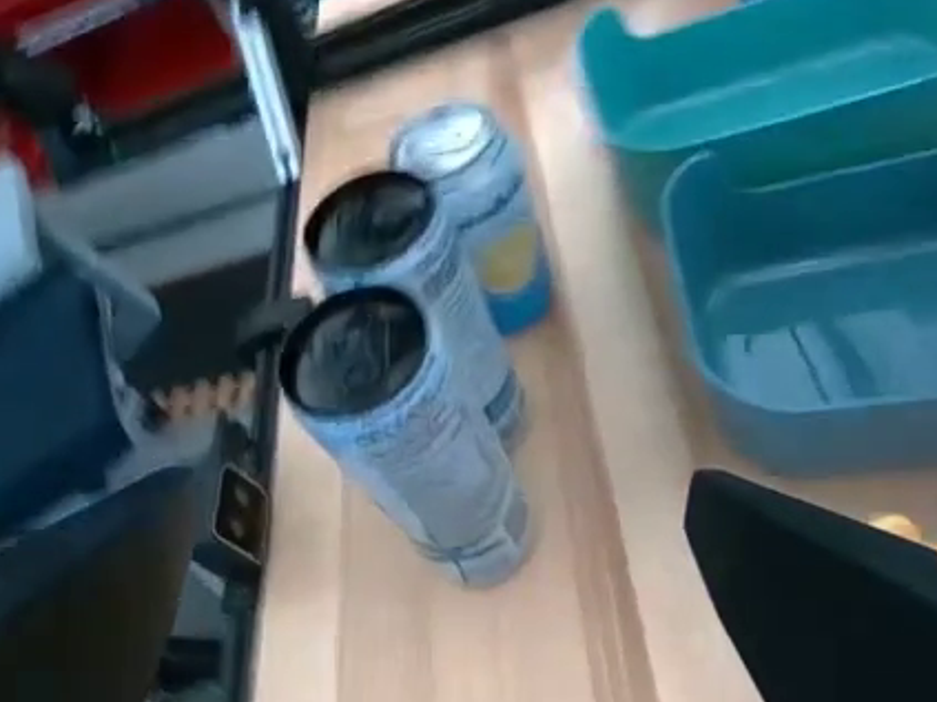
Input: I'm about to grab the silver soda can at x=384, y=413. How wide is it in m?
Output: 0.046 metres
Input: Of the two, the silver soda can at x=384, y=413 and the silver-topped can at x=452, y=147, which one is farther back?
Output: the silver-topped can
